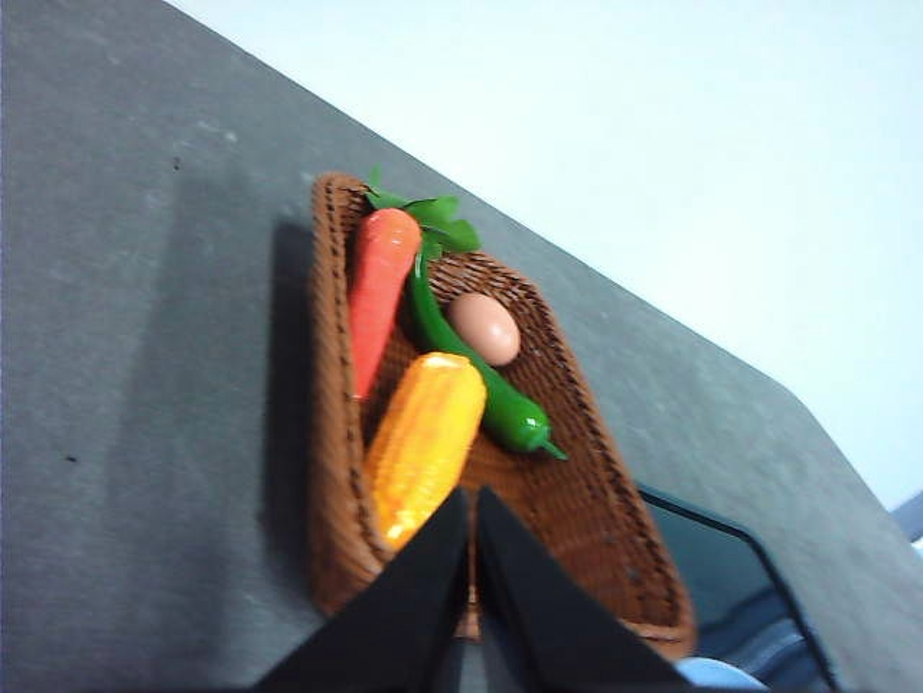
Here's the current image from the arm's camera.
Operator: Going left to right through the image, is the green pepper at pixel [511, 415] the first of the green pepper at pixel [511, 415] and the red-orange carrot at pixel [372, 296] you would count?
Robot: no
Operator: If this photo were mirrored horizontally, would the green pepper at pixel [511, 415] appear to the left or right of the red-orange carrot at pixel [372, 296]?
Robot: left
Operator: Treated as a south-up map, would the orange-yellow corn at pixel [421, 446] lie to the north of the red-orange carrot at pixel [372, 296]?
Robot: yes
